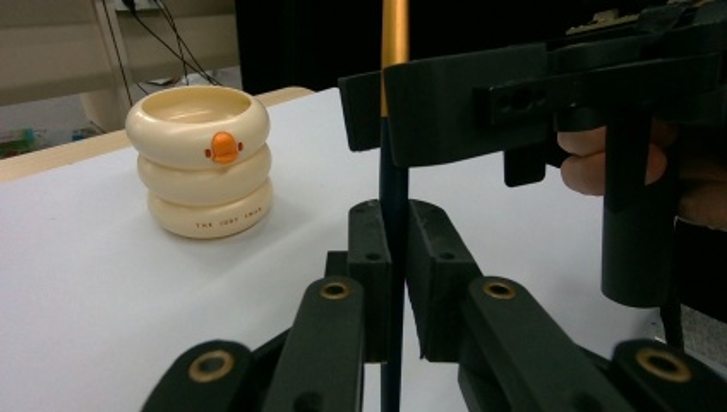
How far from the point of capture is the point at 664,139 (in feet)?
0.493

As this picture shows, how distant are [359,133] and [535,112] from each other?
0.175 ft

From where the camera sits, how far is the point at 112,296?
254 mm

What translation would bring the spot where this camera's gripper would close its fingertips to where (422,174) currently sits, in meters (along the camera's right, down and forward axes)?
(0.058, -0.044, 0.316)

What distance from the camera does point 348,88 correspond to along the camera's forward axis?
0.117 meters

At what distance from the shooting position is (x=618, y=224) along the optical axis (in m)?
0.172

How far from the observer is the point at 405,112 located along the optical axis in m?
0.089

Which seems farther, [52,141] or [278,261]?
[52,141]

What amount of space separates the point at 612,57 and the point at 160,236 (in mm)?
322

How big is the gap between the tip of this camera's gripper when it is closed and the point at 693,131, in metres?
0.135

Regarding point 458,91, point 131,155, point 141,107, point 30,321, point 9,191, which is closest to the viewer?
point 458,91

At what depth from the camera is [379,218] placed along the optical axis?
3.45 inches

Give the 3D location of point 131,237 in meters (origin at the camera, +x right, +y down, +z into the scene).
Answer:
(-0.189, 0.026, 0.301)

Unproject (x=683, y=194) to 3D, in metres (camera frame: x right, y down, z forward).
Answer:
(0.141, -0.005, 0.162)

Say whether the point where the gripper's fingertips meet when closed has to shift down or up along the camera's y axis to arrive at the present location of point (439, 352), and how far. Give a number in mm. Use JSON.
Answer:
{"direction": "down", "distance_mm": 23}

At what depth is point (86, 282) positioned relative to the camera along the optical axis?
26.1 cm

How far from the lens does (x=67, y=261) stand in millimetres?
275

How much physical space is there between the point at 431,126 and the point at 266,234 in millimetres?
257

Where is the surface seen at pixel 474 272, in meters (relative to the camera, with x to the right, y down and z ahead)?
(0.021, 0.013, 0.072)

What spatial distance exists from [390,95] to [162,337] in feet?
0.742

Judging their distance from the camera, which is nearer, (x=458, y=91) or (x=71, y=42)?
(x=458, y=91)

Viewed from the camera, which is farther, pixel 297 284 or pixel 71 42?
pixel 71 42

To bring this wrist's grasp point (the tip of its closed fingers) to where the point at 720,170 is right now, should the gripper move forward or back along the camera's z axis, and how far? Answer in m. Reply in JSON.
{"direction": "forward", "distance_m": 0.038}

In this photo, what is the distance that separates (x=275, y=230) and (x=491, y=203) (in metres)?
0.224

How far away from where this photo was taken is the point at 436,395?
21.9cm

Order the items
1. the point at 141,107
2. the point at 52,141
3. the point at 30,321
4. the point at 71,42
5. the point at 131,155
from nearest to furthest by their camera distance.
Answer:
the point at 30,321
the point at 141,107
the point at 131,155
the point at 71,42
the point at 52,141

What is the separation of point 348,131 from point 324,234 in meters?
0.213
